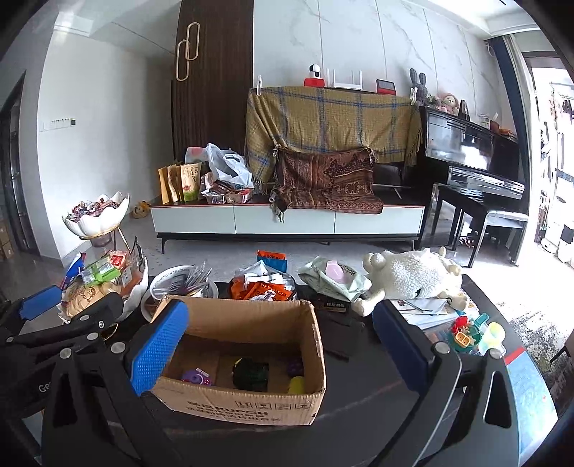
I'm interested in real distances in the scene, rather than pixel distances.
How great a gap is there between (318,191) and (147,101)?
2988 millimetres

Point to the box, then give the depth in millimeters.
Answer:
[248,355], 339 millimeters

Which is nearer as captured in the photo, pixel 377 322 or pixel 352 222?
pixel 377 322

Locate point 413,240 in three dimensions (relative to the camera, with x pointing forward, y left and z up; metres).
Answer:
(1.438, -0.993, -0.046)

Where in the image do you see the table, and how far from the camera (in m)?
(358, 395), 0.289 m

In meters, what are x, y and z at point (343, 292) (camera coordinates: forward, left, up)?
(0.410, -0.122, -0.115)

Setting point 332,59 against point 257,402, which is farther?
point 332,59

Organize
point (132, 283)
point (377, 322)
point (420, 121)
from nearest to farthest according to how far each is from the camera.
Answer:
point (377, 322)
point (132, 283)
point (420, 121)

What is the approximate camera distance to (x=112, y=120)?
1.833 m

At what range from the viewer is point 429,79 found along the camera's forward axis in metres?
1.229

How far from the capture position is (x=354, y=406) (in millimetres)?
269

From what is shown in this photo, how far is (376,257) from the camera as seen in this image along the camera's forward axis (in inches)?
18.66

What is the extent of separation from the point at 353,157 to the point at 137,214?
2.585m

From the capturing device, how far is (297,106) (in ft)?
4.310

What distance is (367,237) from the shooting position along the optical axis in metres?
1.427

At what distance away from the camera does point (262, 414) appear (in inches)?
8.27

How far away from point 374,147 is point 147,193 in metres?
3.069

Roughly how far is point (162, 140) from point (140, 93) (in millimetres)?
984

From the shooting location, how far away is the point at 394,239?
1.423 metres
